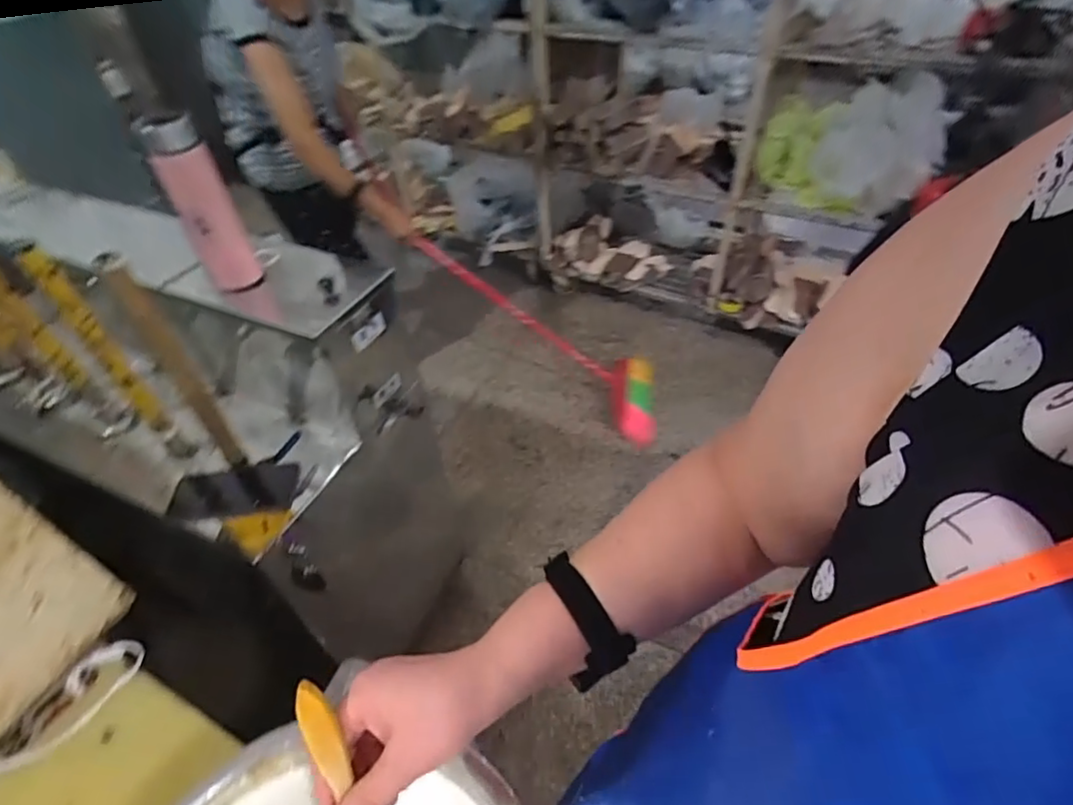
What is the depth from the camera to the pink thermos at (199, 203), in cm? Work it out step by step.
Edge pixels: (159, 117), (245, 290)
Actual span across the view ≈ 27.3 cm
Apparent span = √((245 − 159)² + (290 − 117)²) = 193 px
Focal length ≈ 560 px
Depth = focal length × actual span ÷ apparent span = 560 × 27.3 ÷ 193 = 79.2 cm
